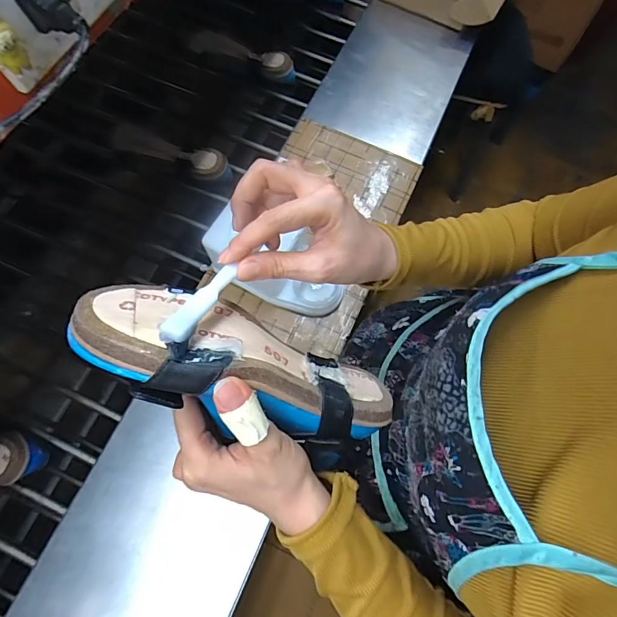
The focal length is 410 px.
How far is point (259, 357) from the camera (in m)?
0.244
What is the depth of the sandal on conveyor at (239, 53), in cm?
80.0
